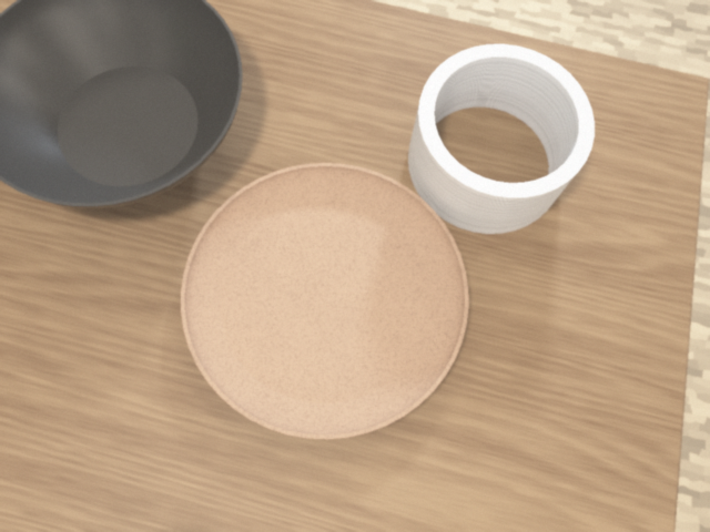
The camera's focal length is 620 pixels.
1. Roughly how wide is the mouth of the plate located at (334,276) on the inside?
approx. 146 millimetres
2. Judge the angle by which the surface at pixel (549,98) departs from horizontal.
approx. 90°
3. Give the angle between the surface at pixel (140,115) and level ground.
approx. 0°
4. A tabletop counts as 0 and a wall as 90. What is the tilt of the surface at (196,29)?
approx. 57°
